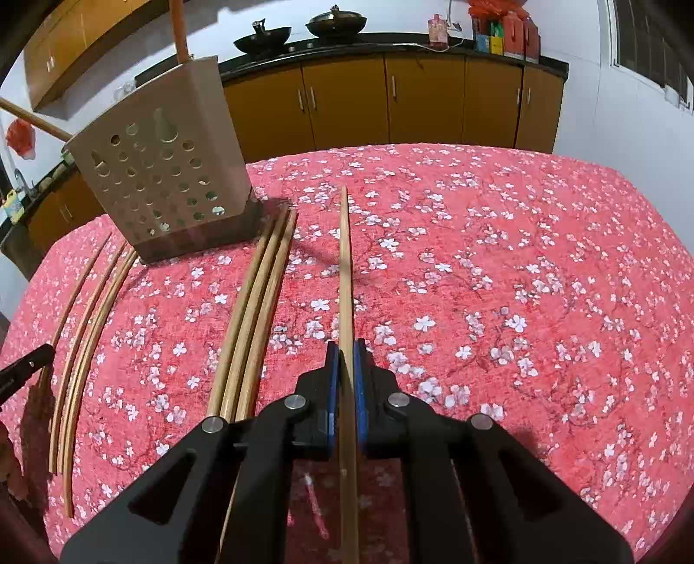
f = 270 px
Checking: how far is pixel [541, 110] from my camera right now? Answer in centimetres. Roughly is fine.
~103 centimetres

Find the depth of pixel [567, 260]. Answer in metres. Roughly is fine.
~0.15 metres

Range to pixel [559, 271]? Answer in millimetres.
~148 millimetres

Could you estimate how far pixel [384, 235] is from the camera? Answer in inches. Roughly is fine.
~7 inches

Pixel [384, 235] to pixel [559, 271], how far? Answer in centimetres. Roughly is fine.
~13 centimetres

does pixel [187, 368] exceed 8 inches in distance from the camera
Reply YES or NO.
NO

